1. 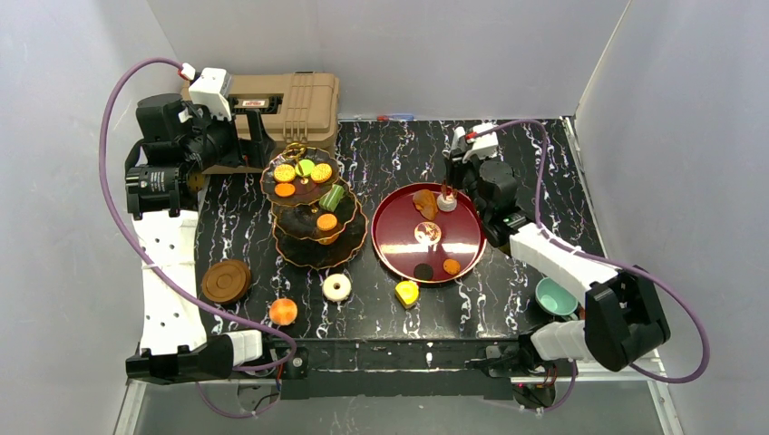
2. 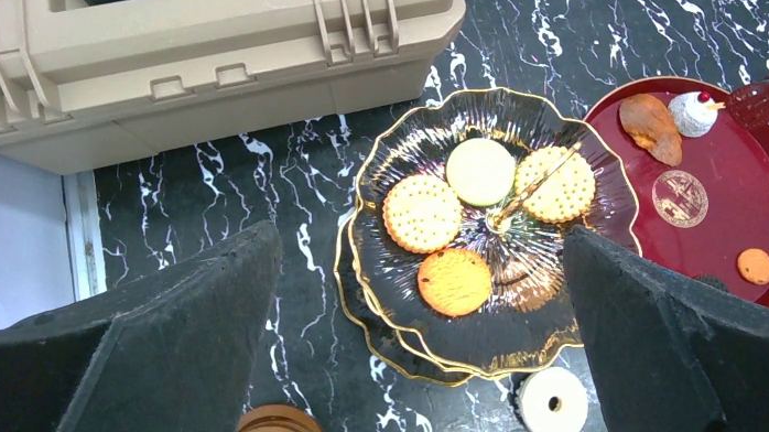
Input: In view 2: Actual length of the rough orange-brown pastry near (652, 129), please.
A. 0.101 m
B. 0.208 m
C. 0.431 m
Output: A. 0.101 m
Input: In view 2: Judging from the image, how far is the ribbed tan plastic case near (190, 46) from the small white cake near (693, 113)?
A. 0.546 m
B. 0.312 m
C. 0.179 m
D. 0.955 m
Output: A. 0.546 m
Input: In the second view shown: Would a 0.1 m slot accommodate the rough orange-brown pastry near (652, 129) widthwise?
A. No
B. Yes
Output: B. Yes
